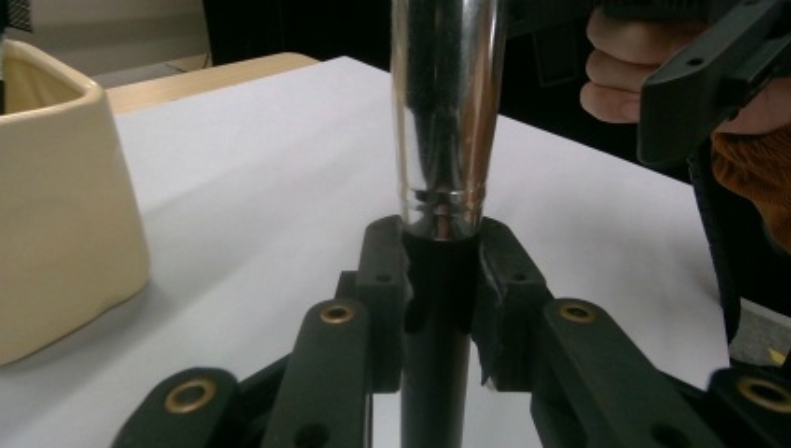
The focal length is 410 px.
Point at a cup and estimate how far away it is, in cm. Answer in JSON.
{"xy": [56, 204], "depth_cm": 15.3}
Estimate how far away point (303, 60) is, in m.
0.599
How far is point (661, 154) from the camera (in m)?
0.099
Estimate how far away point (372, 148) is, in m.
0.388
